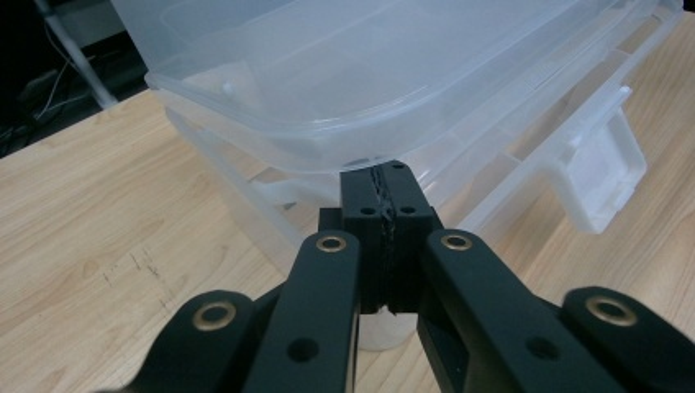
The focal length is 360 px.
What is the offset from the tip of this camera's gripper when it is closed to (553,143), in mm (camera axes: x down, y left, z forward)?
(-29, -93, 66)

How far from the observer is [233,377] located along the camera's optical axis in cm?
5.2

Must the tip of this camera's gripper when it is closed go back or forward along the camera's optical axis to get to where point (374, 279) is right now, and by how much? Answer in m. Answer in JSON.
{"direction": "back", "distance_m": 0.022}

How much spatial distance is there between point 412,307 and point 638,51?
0.236 metres

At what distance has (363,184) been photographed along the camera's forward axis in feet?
0.345

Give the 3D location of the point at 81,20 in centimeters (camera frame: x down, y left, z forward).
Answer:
(-63.9, 96.5, 127.7)

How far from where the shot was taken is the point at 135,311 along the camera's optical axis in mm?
233

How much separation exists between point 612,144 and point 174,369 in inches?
9.55

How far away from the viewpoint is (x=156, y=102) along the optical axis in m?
0.383

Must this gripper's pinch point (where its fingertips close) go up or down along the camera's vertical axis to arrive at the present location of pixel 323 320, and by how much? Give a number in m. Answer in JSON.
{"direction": "down", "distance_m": 0.018}

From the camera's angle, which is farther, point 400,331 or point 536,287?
point 536,287

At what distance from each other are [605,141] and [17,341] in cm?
37.9

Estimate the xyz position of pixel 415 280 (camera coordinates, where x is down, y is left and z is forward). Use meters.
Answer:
(0.021, -0.017, 0.090)

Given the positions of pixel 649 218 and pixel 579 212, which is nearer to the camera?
pixel 579 212

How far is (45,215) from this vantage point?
0.291 metres

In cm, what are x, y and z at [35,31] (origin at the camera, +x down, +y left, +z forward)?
(-63.4, 120.0, 135.9)

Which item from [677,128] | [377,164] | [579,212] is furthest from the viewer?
[677,128]

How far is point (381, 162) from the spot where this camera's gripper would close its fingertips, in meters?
0.019

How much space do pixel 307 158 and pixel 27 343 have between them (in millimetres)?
241

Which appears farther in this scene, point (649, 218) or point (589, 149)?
point (649, 218)

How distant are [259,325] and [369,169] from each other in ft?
0.225

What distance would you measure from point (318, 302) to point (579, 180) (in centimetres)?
18.5

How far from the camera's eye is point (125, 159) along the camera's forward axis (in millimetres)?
329

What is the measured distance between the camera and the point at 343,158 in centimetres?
11.8

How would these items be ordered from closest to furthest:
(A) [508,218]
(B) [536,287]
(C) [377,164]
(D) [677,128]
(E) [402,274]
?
(E) [402,274]
(C) [377,164]
(B) [536,287]
(A) [508,218]
(D) [677,128]

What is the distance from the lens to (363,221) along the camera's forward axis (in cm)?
8.7

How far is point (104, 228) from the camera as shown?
0.279 m
